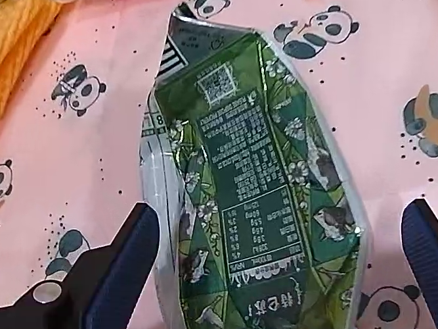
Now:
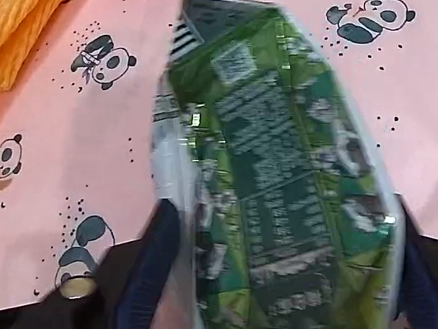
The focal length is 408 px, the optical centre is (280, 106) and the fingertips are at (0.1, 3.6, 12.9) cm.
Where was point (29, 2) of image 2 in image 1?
[10, 39]
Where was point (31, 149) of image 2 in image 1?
[20, 172]
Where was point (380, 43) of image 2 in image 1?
[323, 57]
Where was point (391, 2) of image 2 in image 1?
[337, 16]
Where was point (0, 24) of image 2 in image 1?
out of view
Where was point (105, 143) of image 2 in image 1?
[80, 164]
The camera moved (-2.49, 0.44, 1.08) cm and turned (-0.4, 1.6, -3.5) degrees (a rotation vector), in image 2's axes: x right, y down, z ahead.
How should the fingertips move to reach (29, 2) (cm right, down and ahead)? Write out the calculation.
In image 1: (10, 39)
Lens distortion: too large to triangulate
Estimated depth ≈ 16.9 cm
Right of the camera ≈ -12.4 cm
Down from the camera ≈ -5.1 cm
From the fingertips = (right, down, depth) − fingertips = (-12.4, -5.1, 16.9) − (0.1, 3.6, 12.9) = (-12.5, -8.7, 4.0) cm
If I closed now, would that point be between the fingertips? no
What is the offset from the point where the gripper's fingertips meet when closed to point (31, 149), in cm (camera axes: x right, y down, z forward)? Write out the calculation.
In image 1: (20, 172)
Lens distortion: too large to triangulate
Estimated depth ≈ 15.7 cm
Right of the camera ≈ -11.1 cm
Down from the camera ≈ 1.9 cm
From the fingertips = (right, down, depth) − fingertips = (-11.1, 1.9, 15.7) − (0.1, 3.6, 12.9) = (-11.2, -1.7, 2.8) cm
If I closed now, would that point be between the fingertips? no
